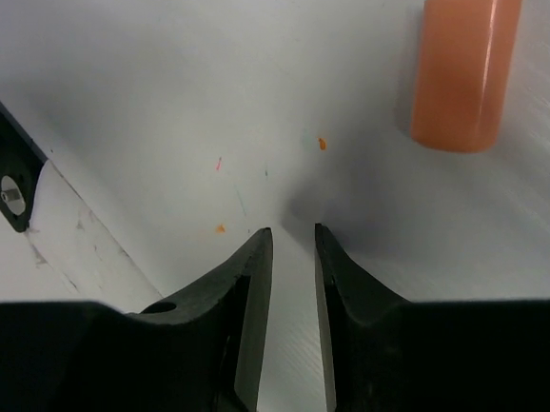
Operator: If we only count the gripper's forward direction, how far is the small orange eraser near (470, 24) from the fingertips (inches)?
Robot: 0.5 inches
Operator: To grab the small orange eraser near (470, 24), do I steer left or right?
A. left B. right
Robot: B
